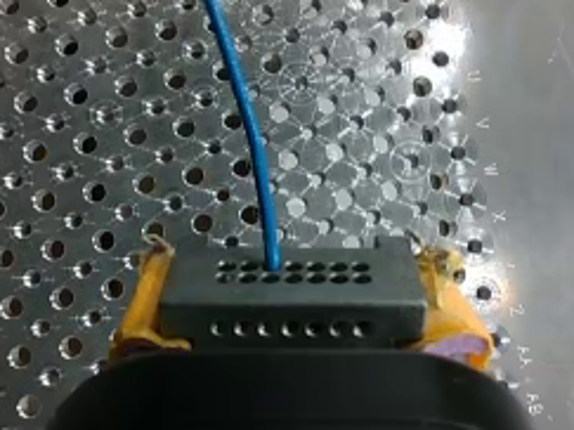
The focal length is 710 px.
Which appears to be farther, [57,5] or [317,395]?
[57,5]

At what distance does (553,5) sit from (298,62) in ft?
0.366

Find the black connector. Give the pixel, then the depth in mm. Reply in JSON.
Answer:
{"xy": [289, 296], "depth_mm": 111}

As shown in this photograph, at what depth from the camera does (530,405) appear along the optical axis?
29.4 cm

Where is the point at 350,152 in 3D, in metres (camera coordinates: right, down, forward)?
(0.027, -0.026, 0.295)

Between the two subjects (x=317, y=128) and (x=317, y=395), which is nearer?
(x=317, y=395)

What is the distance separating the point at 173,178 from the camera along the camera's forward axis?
11.39 inches

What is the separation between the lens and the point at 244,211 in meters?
0.293

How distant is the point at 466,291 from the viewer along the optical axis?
11.62 inches

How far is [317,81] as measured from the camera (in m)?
0.295

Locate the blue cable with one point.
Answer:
(249,119)

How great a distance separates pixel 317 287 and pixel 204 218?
0.603ft

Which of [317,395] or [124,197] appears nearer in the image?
[317,395]

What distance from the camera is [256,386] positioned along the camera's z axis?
0.266ft

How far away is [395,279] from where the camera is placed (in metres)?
0.114

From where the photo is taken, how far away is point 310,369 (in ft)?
0.273

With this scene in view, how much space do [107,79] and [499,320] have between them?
0.190 metres

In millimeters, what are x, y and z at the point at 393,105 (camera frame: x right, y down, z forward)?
(44, -46, 297)

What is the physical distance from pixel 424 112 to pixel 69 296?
16.5cm
